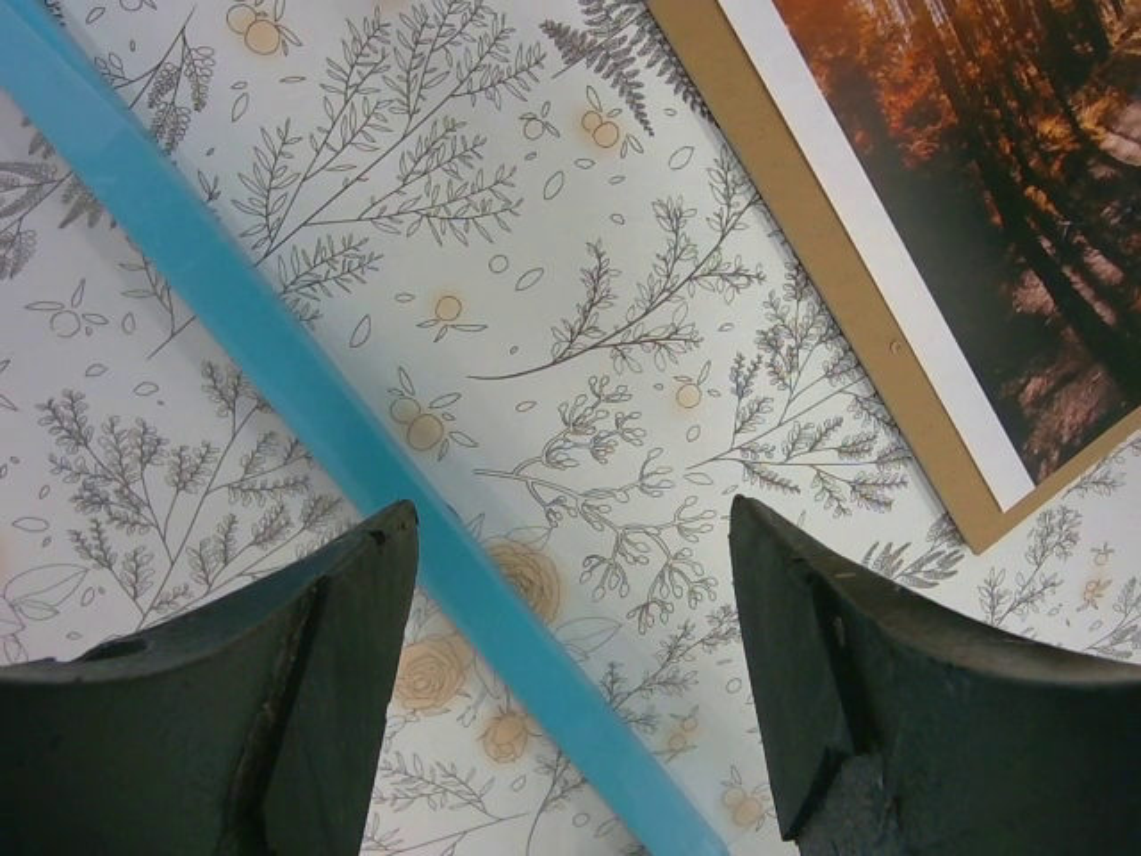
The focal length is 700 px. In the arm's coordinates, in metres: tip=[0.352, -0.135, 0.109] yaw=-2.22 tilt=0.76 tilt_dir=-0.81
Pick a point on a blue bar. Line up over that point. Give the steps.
Blue bar: at (49, 75)
Where the gripper would land: (533, 454)
Gap right in the picture ≈ -0.132 m
Gap up in the picture ≈ 0.112 m
Picture right, in the arm's axes = (cos(yaw), sin(yaw)) = (cos(-2.22), sin(-2.22)) = (-0.605, -0.797)
Picture up, in the arm's axes = (-sin(yaw), cos(yaw)) = (0.797, -0.605)
Move = gap right × picture right + gap up × picture up = -0.132 × (-0.605, -0.797) + 0.112 × (0.797, -0.605) = (0.169, 0.037) m
Target = tip + move = (0.352, -0.135) + (0.169, 0.037) = (0.521, -0.098) m
Distance to move = √(0.169² + 0.037²) = 0.173 m
Already lined up (within 0.02 m)? 0.173 ≥ 0.02, so no
